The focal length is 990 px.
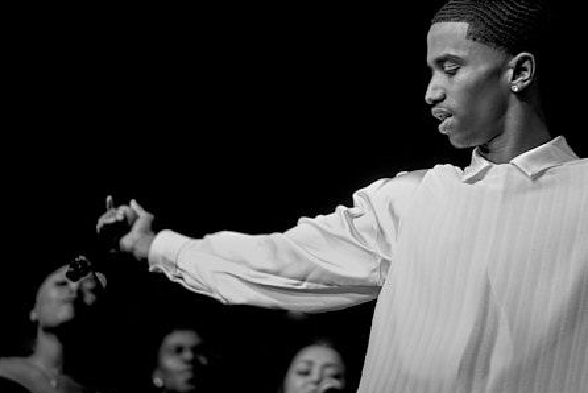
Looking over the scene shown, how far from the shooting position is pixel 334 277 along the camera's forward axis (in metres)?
2.01

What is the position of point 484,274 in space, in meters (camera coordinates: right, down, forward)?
(0.35, 0.15, 1.82)

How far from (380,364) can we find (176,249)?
1.67ft

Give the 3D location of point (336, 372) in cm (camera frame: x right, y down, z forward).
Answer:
(15, 60, 339)

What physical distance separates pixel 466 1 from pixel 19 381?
211 centimetres

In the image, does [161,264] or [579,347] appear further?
[161,264]

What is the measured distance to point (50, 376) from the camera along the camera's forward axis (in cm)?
342

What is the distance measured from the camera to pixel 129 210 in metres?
2.17

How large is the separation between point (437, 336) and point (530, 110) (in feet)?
1.68

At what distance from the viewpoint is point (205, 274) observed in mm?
2063

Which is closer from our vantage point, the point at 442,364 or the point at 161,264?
the point at 442,364

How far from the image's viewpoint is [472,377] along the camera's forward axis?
175 cm

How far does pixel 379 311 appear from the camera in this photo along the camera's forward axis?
1936 mm

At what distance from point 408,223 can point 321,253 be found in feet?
0.65

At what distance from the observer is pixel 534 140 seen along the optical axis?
1.97m

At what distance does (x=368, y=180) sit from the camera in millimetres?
3204

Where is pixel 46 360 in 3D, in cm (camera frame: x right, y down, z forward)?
(-86, 57, 346)

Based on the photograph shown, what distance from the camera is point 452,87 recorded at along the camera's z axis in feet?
6.43

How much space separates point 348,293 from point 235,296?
0.77ft

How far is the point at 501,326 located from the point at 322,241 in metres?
0.44
